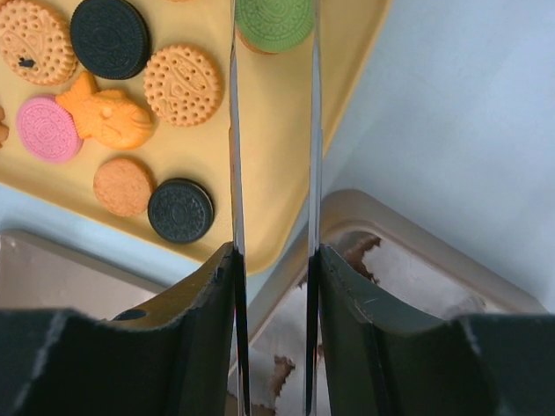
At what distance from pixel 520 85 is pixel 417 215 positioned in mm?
94

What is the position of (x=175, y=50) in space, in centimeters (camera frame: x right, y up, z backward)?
(-5.9, 9.1, -19.9)

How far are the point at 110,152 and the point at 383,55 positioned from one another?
0.187 m

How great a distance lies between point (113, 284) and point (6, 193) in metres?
0.104

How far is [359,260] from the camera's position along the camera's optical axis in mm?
222

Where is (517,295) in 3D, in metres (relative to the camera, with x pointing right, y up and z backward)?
(0.153, -0.056, -0.216)

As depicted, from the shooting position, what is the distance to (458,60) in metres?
0.193

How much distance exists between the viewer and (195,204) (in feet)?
0.749

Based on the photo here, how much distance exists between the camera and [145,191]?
0.769 ft

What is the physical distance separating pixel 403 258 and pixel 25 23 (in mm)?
270

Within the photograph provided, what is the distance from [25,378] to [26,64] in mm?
244

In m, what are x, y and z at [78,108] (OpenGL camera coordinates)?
(-0.125, 0.063, -0.215)

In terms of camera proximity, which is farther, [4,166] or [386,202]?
[4,166]

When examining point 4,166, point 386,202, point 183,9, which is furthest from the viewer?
point 4,166

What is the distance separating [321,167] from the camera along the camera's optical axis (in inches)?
8.83

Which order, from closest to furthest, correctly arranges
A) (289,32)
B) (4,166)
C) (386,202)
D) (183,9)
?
1. (289,32)
2. (183,9)
3. (386,202)
4. (4,166)

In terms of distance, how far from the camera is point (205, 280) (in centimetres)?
9.8

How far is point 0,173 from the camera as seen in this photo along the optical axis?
247 mm

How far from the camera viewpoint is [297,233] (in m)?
0.237

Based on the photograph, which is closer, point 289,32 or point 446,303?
point 289,32

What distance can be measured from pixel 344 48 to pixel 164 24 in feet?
0.350

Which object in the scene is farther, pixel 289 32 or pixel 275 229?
pixel 275 229

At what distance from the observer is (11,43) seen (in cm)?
20.8
